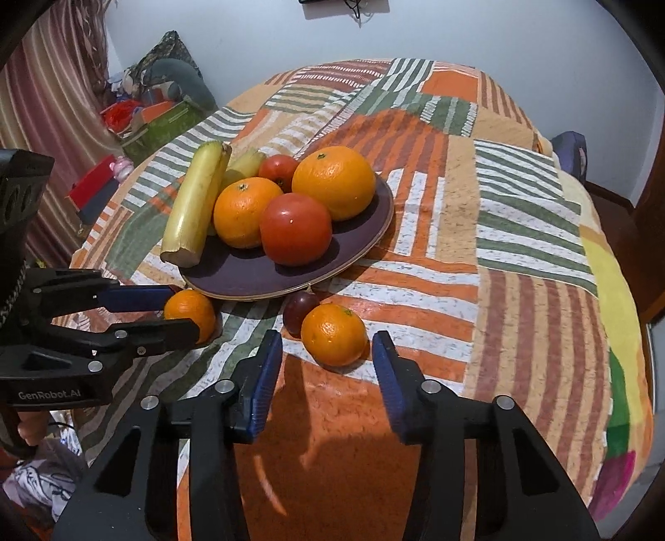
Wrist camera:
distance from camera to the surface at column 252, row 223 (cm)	17.8
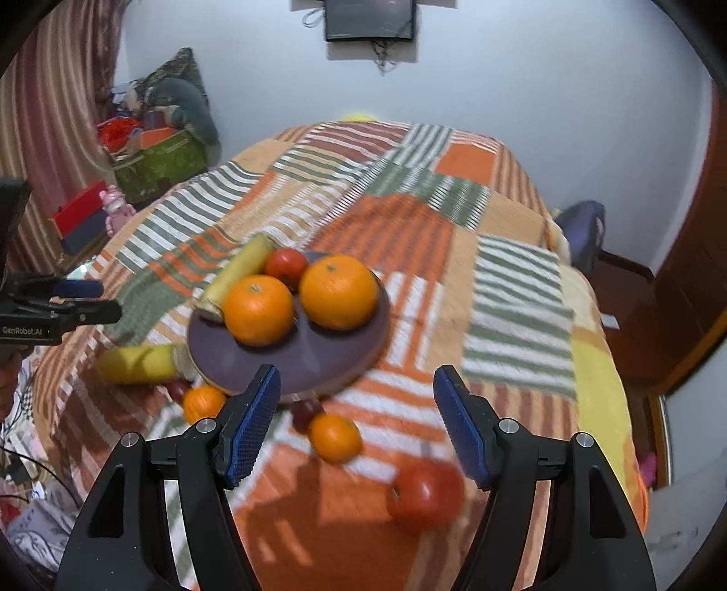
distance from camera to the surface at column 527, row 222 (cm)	41.7
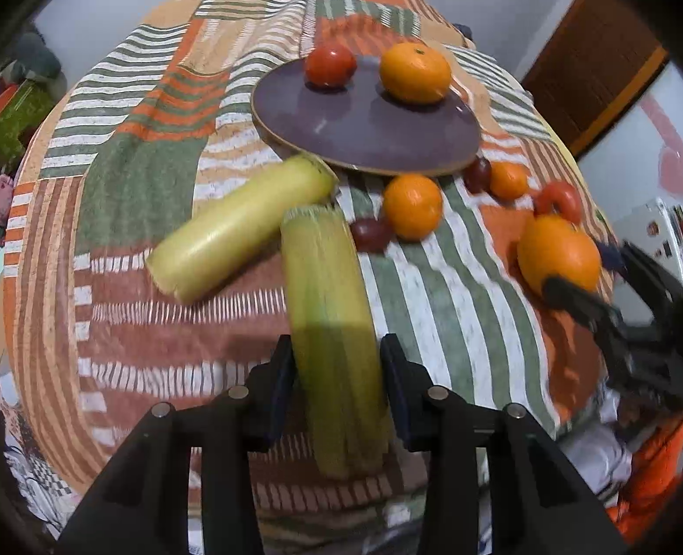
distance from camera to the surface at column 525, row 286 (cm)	14.3
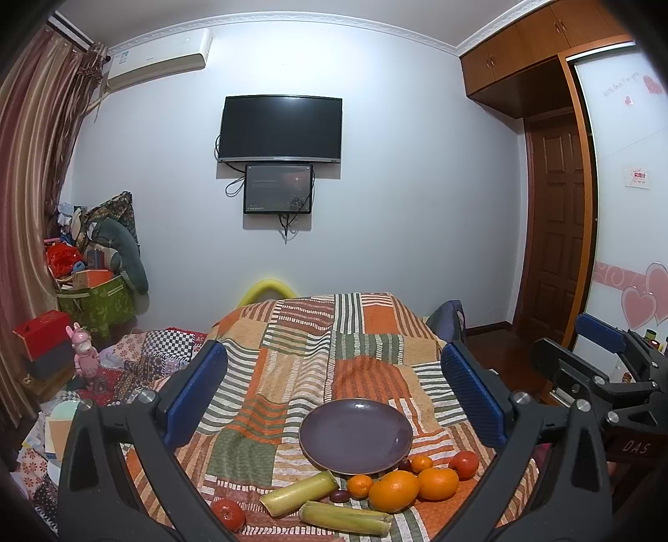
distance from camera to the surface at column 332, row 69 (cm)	133.7
